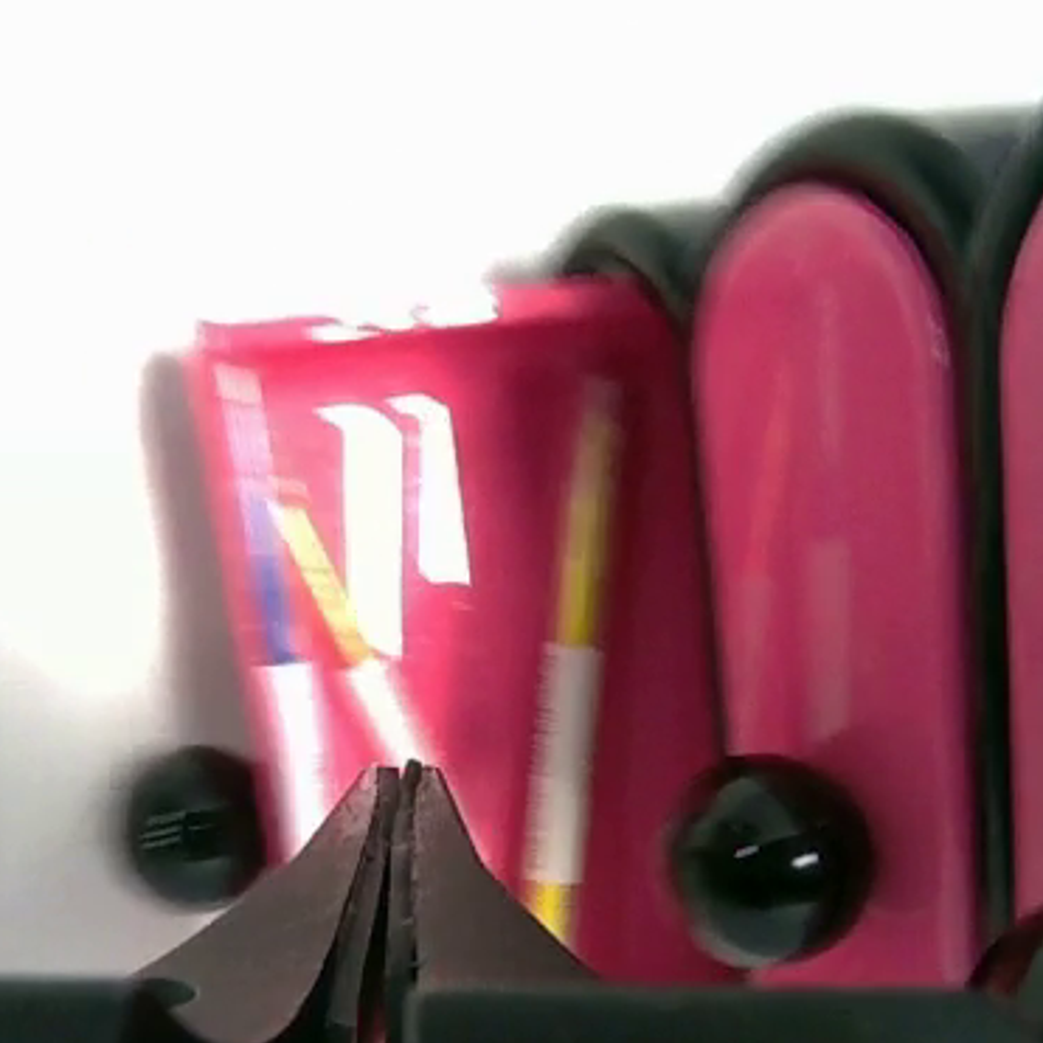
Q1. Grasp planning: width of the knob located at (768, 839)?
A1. Approx. 27 mm

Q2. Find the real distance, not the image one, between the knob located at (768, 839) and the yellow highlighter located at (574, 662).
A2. Approx. 74 mm

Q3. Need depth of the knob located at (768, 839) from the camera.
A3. Approx. 152 mm

